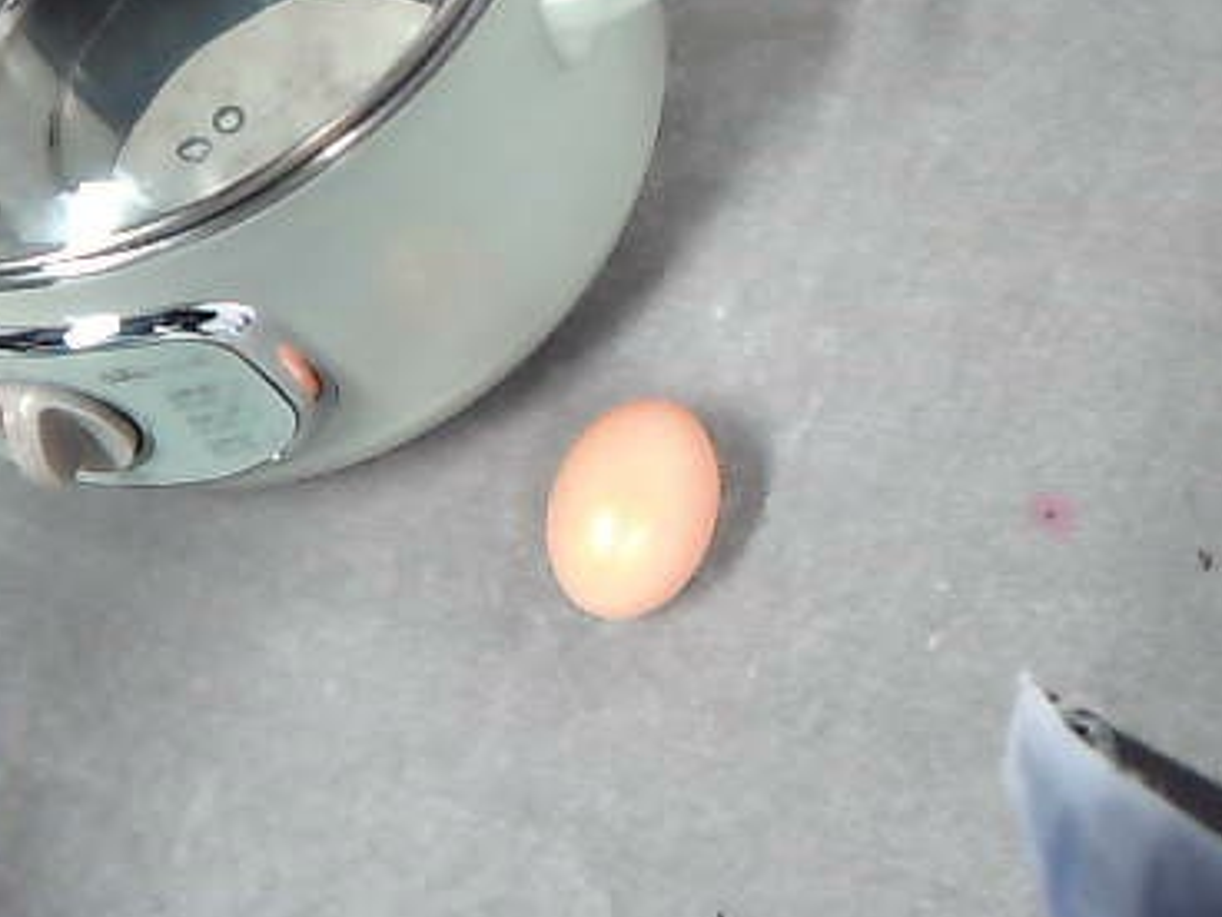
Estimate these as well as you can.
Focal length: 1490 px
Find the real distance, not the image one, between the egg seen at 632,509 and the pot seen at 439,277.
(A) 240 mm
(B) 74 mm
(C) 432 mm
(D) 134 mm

B

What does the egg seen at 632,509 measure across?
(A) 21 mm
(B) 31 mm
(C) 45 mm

C

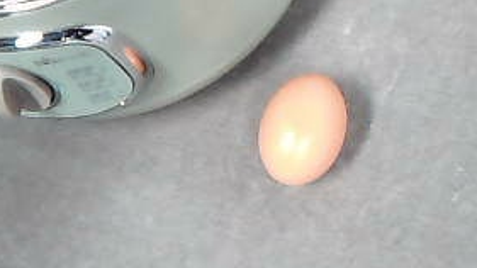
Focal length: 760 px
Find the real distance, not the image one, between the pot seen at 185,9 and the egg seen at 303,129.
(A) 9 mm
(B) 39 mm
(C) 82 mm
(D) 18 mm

C

